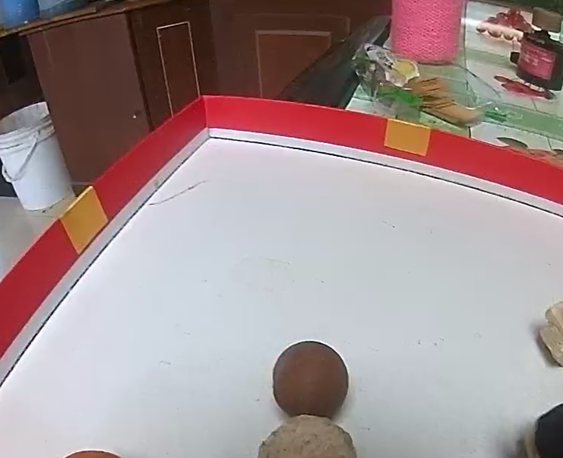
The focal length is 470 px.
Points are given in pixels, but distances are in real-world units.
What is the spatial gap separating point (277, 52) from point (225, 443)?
1386 millimetres

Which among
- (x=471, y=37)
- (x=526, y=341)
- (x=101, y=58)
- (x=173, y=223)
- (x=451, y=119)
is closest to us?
(x=526, y=341)

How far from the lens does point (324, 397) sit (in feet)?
0.41

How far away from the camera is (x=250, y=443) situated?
132 mm

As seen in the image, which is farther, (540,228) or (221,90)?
(221,90)

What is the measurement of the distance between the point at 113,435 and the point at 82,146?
1.64 metres

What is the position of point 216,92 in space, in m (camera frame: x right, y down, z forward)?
(-0.213, -0.465, 1.520)

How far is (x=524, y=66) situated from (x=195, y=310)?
474mm

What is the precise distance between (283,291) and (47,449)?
0.11 m

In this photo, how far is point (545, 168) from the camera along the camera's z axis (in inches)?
9.19

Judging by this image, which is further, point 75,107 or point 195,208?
point 75,107

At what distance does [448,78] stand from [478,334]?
1.164 ft

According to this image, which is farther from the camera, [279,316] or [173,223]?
[173,223]

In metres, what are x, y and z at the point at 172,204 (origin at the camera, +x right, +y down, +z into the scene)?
(-0.055, -0.014, 0.235)

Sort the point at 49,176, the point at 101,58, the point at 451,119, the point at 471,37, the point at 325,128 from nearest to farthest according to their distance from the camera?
the point at 325,128, the point at 451,119, the point at 471,37, the point at 101,58, the point at 49,176

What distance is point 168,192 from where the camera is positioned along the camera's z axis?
243mm

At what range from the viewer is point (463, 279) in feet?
0.63

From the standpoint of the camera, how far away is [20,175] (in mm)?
1646

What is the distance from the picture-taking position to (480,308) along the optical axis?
17.8cm

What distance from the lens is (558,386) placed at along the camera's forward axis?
0.15m

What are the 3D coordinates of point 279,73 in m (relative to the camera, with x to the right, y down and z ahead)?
(-0.008, -0.493, 1.419)

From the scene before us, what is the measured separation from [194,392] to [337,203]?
124 millimetres

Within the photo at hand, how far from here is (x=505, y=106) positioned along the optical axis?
39.1cm
